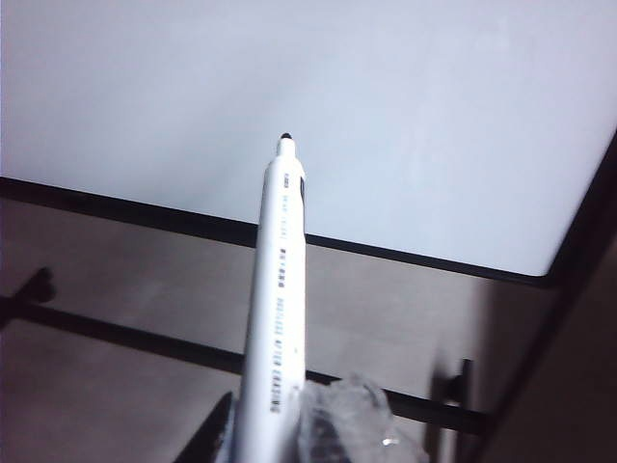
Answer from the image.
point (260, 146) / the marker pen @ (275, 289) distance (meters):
0.37
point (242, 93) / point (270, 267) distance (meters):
0.35
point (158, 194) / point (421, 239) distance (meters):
0.33
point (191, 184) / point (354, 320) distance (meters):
0.69
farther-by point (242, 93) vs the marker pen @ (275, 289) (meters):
0.32
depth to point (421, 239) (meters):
0.49
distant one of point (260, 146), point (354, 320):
point (354, 320)
